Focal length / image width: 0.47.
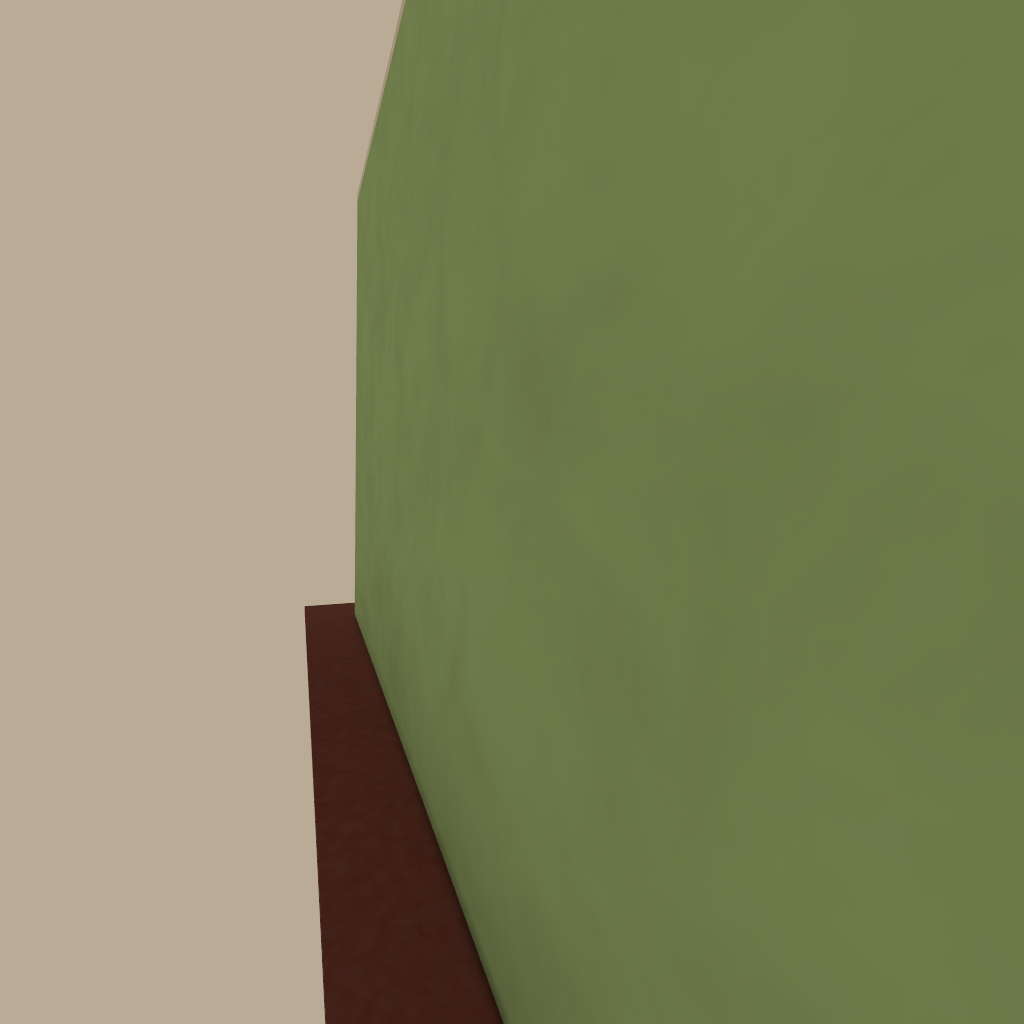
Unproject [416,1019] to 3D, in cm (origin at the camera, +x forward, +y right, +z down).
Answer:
(105.3, -19.9, 105.6)

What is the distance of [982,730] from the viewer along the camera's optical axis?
0.314 metres

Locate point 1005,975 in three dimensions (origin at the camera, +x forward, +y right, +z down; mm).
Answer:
(304, 297, 279)

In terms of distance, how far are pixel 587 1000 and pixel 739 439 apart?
0.838m

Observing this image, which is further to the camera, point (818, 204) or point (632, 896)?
point (632, 896)

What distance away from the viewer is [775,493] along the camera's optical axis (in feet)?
1.472

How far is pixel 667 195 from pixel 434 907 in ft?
5.319

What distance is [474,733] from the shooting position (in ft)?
3.992

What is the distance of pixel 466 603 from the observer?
1270 millimetres

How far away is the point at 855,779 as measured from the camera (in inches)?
15.17

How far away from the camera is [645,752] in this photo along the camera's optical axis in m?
0.618

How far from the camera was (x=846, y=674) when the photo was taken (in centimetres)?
39.1

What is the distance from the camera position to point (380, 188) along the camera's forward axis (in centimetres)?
252.3

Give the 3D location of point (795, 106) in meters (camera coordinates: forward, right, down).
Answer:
(0.429, 0.240, -0.344)

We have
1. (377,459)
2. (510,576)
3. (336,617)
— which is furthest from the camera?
(336,617)

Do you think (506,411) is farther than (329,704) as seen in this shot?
No

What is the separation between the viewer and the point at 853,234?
0.385m

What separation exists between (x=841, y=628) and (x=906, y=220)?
297 mm

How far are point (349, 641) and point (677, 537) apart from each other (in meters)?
2.992

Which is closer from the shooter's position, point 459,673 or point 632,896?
point 632,896

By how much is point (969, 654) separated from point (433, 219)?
1671 millimetres

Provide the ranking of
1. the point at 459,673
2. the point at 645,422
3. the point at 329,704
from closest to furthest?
the point at 645,422 → the point at 459,673 → the point at 329,704

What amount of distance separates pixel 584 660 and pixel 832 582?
0.411m
